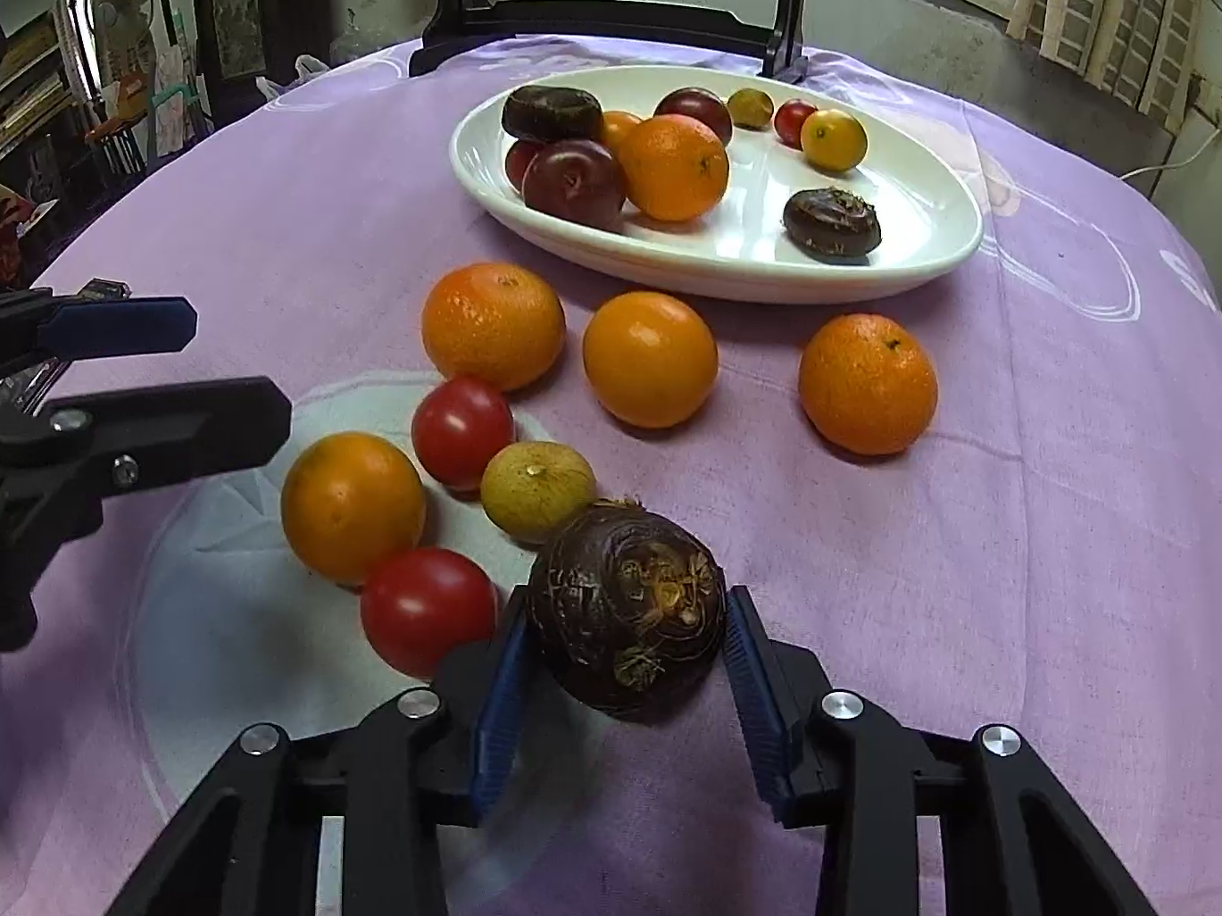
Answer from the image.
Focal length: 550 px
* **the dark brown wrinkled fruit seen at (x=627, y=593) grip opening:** 1.7 inches.
